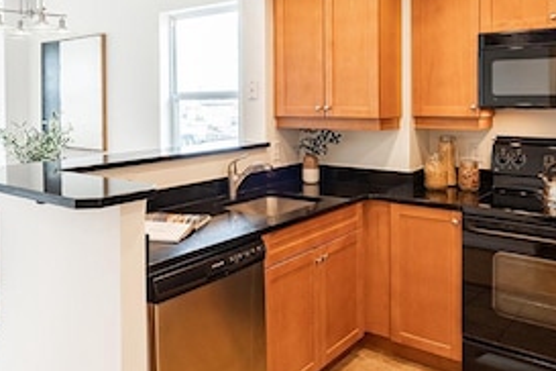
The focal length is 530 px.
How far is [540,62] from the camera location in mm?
2910

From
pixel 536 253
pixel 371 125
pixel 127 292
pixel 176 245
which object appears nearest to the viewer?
pixel 127 292

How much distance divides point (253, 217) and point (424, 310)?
43.9 inches

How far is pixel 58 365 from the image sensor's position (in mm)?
2019

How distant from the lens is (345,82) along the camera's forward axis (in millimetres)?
3176

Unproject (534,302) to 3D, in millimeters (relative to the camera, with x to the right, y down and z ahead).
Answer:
(1185, 518, 2729)

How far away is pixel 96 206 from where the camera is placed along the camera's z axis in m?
1.60

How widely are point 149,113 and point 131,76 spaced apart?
1.46ft

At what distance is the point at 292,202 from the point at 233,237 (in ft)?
3.07

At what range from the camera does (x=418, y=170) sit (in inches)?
136

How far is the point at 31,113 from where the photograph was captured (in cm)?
621

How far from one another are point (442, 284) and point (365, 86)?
1.14 meters

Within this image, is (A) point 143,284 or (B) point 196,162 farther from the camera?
(B) point 196,162

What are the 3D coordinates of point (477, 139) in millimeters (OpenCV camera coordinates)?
(1216, -311, 3416)

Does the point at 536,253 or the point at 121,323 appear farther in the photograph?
the point at 536,253

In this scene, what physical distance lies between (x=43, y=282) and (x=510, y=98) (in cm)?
253

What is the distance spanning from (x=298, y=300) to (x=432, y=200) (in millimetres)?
929

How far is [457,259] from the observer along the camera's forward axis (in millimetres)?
2922

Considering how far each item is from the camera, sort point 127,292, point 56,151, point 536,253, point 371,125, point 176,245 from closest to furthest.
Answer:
point 127,292 → point 176,245 → point 536,253 → point 371,125 → point 56,151

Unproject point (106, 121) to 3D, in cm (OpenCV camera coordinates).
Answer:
(-179, -68, 536)

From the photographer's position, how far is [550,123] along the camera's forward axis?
3.17m

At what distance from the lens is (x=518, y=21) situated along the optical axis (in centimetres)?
296

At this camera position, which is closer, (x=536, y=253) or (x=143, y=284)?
(x=143, y=284)
